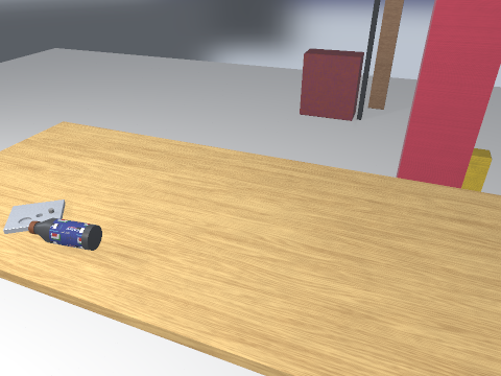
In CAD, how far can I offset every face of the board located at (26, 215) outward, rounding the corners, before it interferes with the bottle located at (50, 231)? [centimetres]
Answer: 2.2
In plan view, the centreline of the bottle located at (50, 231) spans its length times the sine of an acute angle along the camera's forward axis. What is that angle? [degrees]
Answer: 13
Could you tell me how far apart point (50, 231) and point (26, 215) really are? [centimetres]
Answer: 15.9
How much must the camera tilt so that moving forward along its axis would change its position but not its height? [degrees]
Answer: 30
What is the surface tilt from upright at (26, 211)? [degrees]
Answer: 90
